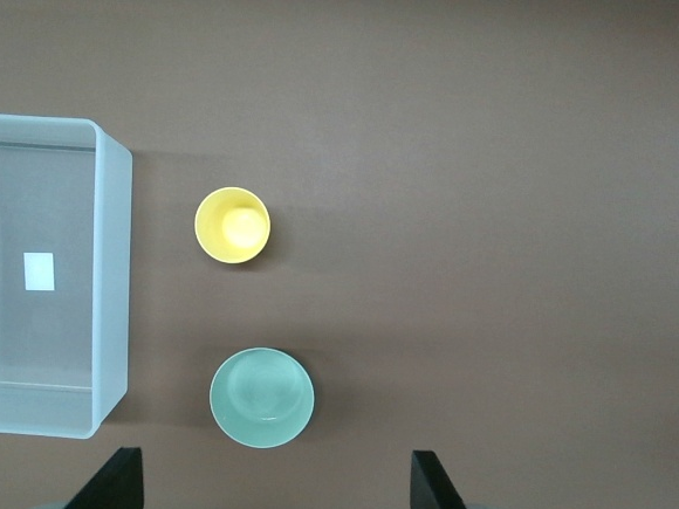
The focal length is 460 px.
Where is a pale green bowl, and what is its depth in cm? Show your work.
Location: (261, 389)
Edge pixels: (215, 374), (308, 421)
Size in the image = sqrt((308 - 215)^2 + (421 - 374)^2) = 104 px
Physical size ≈ 12.3 cm
Distance from the camera = focal length * physical size / size in the image = 460 * 12.3 / 104 = 54.4 cm
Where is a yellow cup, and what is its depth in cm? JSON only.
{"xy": [232, 221], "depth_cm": 54.1}
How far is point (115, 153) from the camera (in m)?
0.476
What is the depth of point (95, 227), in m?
0.448
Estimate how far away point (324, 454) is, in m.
0.577
